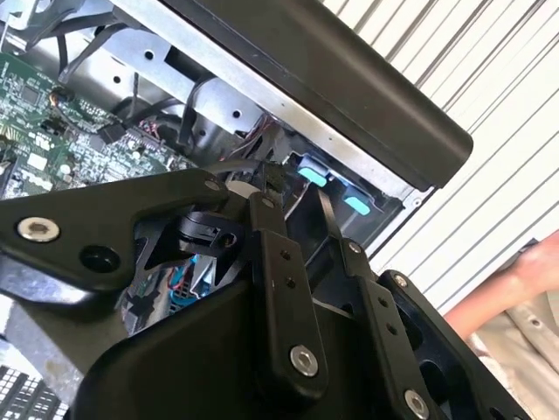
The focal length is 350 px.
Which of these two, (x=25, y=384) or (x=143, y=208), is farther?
(x=25, y=384)

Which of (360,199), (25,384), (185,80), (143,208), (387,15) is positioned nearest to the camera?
(143,208)

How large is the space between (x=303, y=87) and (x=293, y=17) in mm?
28

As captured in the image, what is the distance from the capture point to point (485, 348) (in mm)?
631

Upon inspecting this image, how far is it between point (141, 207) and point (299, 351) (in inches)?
1.96

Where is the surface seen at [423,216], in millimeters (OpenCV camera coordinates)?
(164, 8, 390)

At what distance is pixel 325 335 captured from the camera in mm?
82

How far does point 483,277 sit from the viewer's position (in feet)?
1.46

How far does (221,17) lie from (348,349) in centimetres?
12.7

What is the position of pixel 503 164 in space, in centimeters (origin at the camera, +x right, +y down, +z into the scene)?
(24.1, -4.7, 36.6)

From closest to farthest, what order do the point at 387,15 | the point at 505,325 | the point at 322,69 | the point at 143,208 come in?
1. the point at 143,208
2. the point at 322,69
3. the point at 387,15
4. the point at 505,325

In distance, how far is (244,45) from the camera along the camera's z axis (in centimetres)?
14.2

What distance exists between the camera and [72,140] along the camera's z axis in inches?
11.63

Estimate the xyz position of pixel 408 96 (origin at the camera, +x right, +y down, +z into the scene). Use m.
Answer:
(0.061, -0.052, 0.160)

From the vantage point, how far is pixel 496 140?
0.35 m

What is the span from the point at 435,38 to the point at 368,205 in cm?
20.8

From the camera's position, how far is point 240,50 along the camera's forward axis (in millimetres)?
142

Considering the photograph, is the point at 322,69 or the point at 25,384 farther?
the point at 25,384

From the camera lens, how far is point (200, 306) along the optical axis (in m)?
0.07

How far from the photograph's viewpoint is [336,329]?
0.09 m

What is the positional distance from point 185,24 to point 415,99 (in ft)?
0.35

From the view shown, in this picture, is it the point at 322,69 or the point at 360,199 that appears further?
the point at 360,199
